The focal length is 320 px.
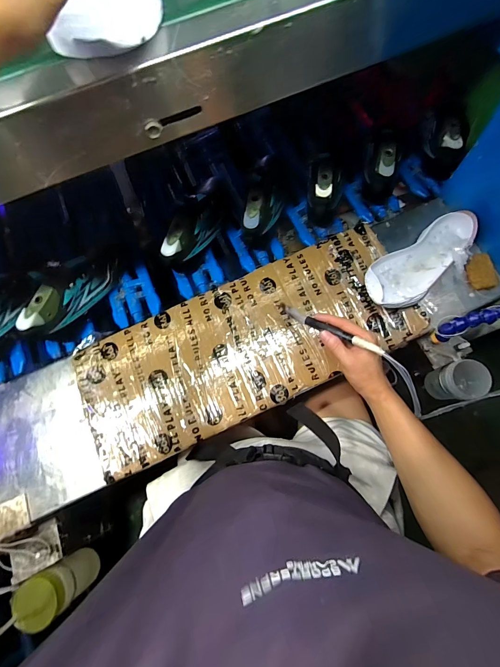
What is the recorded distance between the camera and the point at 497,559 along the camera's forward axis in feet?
1.140

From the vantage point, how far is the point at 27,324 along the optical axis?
1.820ft

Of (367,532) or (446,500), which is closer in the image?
(367,532)

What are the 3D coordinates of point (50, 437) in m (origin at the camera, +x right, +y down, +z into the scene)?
(-0.336, 0.173, 0.566)

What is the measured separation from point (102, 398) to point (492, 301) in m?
0.737

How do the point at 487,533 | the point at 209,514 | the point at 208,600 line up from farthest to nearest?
1. the point at 487,533
2. the point at 209,514
3. the point at 208,600

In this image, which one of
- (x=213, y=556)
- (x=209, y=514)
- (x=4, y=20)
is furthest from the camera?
(x=209, y=514)

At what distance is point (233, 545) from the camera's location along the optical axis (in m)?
0.251

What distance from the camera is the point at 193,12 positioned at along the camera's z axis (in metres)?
0.274

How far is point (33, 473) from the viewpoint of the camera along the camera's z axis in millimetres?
555

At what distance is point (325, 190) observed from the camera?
1.878 ft

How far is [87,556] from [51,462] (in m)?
0.222

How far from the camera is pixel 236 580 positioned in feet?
0.703

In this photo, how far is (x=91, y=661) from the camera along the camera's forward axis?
188 millimetres

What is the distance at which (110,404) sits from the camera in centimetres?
56.5

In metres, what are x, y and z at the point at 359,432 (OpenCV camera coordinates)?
(0.203, 0.180, 0.594)

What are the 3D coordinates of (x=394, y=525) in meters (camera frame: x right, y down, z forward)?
(0.227, 0.299, 0.510)

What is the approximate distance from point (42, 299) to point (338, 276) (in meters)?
0.528

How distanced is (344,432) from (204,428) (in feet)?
0.833

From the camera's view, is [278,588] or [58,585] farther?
[58,585]

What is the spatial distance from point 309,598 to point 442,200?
0.709 meters

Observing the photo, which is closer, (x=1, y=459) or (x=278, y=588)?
(x=278, y=588)

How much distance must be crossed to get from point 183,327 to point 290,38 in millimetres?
503
